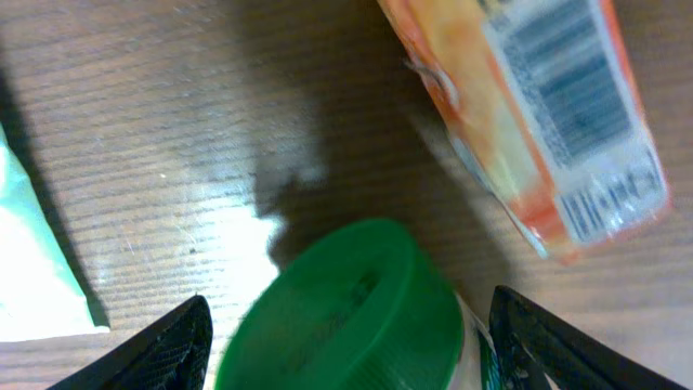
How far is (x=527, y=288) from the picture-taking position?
0.436ft

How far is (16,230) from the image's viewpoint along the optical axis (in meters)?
0.118

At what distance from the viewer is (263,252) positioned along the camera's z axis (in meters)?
0.129

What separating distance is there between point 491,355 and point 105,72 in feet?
0.455

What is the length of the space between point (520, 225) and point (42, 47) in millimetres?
137

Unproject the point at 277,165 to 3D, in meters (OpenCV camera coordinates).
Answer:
(-0.021, -0.009, 0.116)

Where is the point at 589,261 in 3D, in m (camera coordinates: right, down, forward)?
(0.091, 0.025, 0.128)

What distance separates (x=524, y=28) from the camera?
0.053 m

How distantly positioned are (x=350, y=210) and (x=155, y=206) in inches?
2.69

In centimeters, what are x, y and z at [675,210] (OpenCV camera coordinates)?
(11.4, 0.6, 11.9)

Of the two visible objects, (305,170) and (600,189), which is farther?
(305,170)

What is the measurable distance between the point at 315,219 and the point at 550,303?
0.318ft

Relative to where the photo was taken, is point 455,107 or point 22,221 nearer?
point 455,107

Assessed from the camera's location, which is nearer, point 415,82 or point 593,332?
point 415,82

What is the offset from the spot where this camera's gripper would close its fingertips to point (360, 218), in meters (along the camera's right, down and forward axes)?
(0.006, -0.026, 0.028)

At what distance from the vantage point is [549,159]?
0.196 ft

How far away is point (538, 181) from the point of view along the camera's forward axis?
0.201ft

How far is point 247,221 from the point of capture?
0.124 meters

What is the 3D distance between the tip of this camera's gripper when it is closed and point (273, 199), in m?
0.048

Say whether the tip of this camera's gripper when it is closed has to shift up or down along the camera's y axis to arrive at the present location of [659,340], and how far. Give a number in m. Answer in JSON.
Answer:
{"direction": "down", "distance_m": 0.025}

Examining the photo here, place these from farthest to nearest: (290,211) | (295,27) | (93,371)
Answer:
(290,211), (295,27), (93,371)

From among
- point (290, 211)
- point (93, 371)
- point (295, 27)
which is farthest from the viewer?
point (290, 211)

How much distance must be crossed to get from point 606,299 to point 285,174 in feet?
0.429

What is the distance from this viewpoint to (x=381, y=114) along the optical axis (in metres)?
0.109

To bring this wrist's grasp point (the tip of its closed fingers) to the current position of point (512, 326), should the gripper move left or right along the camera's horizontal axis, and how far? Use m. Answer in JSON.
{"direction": "right", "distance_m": 0.041}

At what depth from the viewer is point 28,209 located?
4.45 inches

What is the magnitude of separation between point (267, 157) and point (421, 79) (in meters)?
0.054
